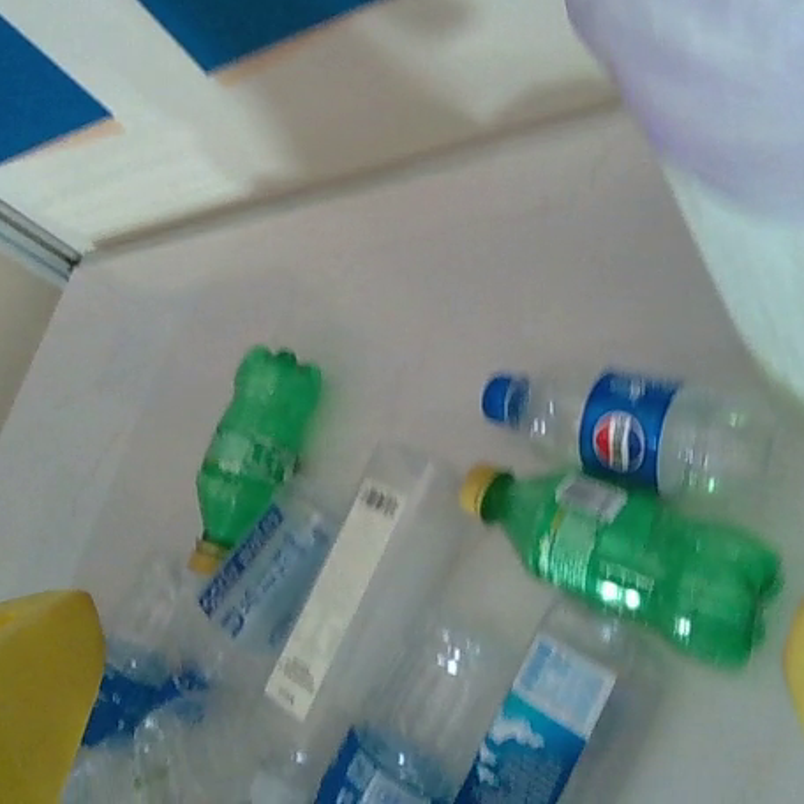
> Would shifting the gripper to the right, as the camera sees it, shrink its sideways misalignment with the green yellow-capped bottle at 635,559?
Yes.
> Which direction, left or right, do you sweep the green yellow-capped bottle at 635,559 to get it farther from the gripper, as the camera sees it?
Right.
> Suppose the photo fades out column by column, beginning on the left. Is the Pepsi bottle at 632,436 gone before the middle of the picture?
No.
